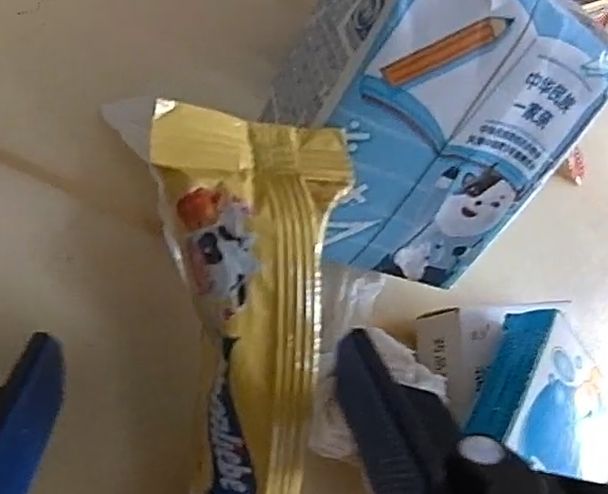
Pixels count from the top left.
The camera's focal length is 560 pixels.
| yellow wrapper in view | True |
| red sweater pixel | Red sweater not visible |
